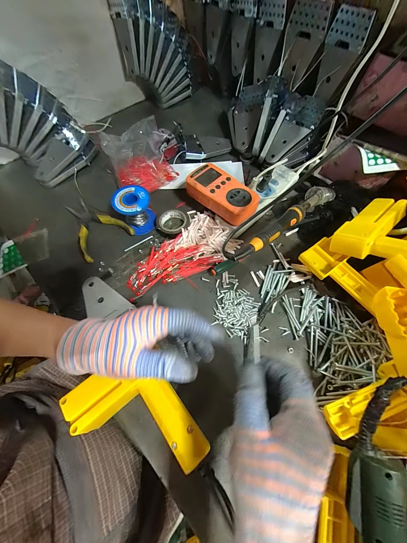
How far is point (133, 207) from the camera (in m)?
0.340
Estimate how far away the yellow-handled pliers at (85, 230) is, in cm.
38.4
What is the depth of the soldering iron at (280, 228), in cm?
29.3
